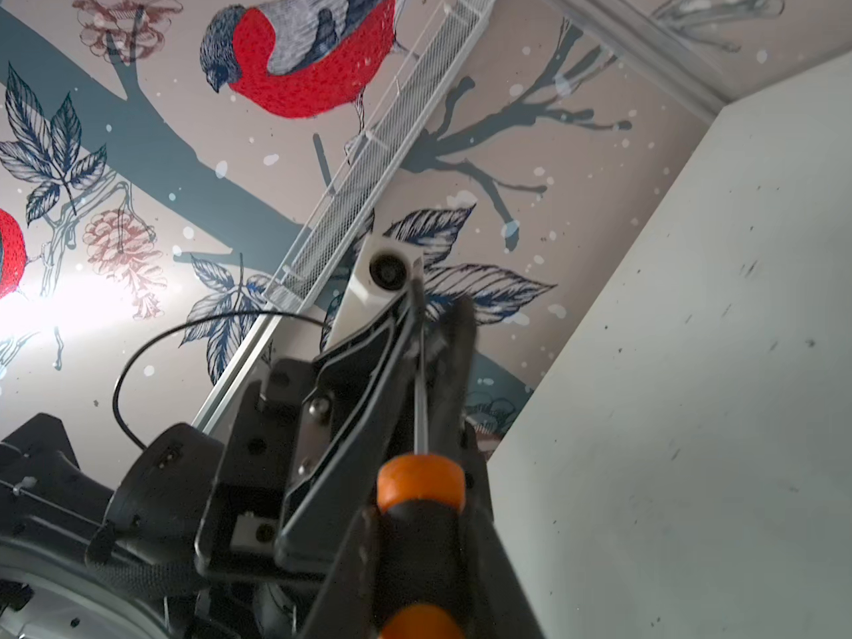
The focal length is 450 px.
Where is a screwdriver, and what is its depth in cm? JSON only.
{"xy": [422, 481], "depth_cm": 8.8}
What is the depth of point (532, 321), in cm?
66.7
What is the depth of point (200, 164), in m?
0.67
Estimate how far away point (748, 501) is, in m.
0.25
